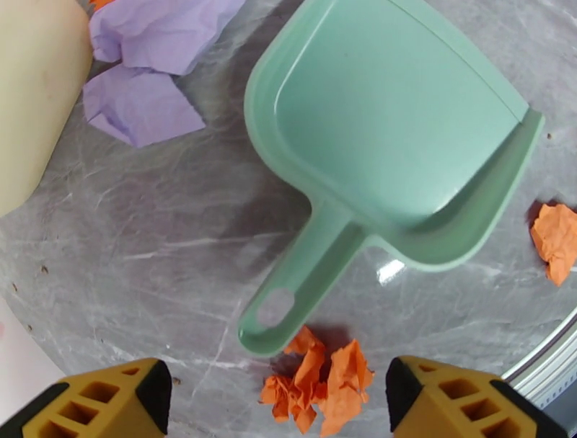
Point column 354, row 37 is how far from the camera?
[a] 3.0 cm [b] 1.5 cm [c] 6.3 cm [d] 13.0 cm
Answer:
[d] 13.0 cm
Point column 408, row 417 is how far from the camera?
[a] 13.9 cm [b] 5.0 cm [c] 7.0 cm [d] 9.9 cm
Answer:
[c] 7.0 cm
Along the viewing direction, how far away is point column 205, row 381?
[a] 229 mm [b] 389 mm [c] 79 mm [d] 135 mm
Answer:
[a] 229 mm
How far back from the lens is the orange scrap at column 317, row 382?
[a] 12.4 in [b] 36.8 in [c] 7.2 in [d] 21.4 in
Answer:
[c] 7.2 in
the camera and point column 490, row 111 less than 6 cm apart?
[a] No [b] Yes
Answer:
[a] No
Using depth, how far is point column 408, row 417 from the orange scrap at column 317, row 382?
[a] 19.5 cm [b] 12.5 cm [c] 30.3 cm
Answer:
[b] 12.5 cm
